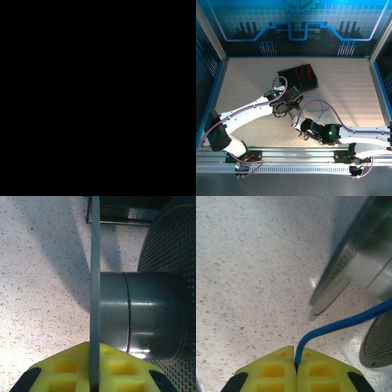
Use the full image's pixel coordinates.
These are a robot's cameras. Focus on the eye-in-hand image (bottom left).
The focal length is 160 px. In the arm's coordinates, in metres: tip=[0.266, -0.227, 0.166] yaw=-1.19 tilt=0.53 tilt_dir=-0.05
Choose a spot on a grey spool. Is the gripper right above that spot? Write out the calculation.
Grey spool: at (145, 314)
Where the gripper would land: (70, 317)
Error right in the image ≈ 0.045 m
Error up in the image ≈ 0.019 m
Image right, in the arm's axes = (cos(yaw), sin(yaw)) = (cos(-1.19), sin(-1.19)) = (0.372, -0.928)
Image up, in the arm's axes = (-sin(yaw), cos(yaw)) = (0.928, 0.372)
Move = error right × image right + error up × image up = 0.045 × (0.372, -0.928) + 0.019 × (0.928, 0.372) = (0.034, -0.035) m
Target = tip + move = (0.266, -0.227) + (0.034, -0.035) = (0.300, -0.262) m
Length of the move = √(0.034² + (-0.035)²) = 0.049 m
Lined up (within 0.02 m)? 0.049 ≥ 0.02, so no
